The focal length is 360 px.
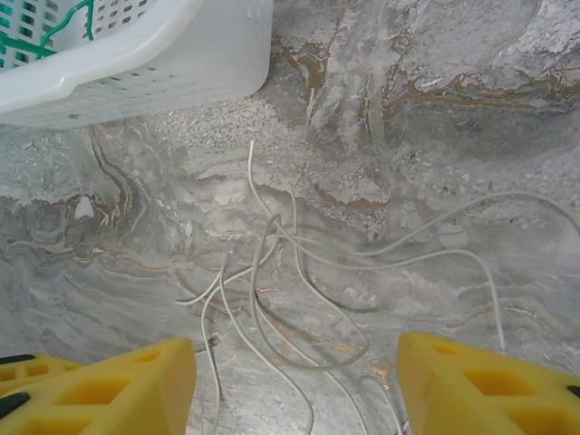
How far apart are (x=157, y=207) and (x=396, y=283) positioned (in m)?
0.160

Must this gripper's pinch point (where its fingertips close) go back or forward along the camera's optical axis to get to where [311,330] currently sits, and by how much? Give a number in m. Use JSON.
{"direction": "forward", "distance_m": 0.088}

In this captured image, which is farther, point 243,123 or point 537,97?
point 243,123

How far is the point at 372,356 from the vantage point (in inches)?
6.57

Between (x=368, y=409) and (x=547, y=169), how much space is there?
0.132 m

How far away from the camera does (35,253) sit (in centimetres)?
28.4

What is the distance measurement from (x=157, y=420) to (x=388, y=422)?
0.412 feet

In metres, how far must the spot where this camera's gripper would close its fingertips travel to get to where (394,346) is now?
0.088

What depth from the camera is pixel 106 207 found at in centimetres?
25.7

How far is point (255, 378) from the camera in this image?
19.0 cm

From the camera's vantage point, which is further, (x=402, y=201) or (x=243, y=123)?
(x=243, y=123)

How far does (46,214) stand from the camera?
0.938ft

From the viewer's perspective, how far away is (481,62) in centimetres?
16.4

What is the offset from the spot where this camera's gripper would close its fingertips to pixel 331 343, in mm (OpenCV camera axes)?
(19, 27, 82)

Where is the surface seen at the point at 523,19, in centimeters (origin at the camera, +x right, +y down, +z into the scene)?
(10.6, -9.0, 16.0)

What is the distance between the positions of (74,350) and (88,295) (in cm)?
4.0

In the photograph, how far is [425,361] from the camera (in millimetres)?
75

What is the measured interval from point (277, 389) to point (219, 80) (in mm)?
160

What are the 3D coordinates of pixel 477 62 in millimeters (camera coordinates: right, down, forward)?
(88, -73, 165)

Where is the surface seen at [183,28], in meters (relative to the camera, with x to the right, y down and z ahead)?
(-0.033, -0.058, 0.107)

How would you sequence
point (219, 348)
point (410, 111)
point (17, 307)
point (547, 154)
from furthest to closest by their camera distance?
point (17, 307) → point (219, 348) → point (410, 111) → point (547, 154)

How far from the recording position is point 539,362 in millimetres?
140

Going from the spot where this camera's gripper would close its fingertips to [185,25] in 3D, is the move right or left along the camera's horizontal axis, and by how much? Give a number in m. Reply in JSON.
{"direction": "left", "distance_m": 0.033}

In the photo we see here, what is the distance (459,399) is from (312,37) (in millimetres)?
199

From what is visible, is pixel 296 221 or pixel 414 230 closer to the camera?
pixel 414 230

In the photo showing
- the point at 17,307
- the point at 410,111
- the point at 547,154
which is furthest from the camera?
the point at 17,307

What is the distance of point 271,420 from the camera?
0.601 feet
